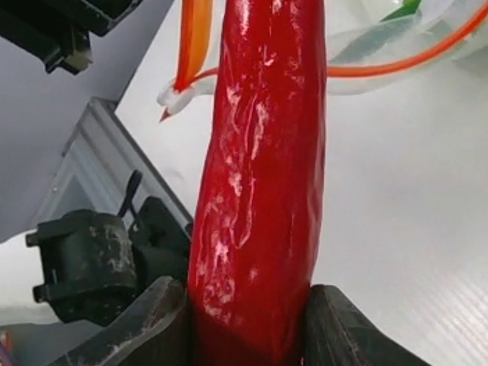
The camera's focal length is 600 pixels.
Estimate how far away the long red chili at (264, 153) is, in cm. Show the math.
True span ≈ 2.5 cm
Endpoints: (209, 147), (322, 161)
Span in the image = √((322 - 209)² + (161 - 147)²) = 114 px
Depth = focal length × true span / span in the image = 600 × 2.5 / 114 = 13.2 cm
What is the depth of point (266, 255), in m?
0.12
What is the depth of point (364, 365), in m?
0.09
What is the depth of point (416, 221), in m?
0.43
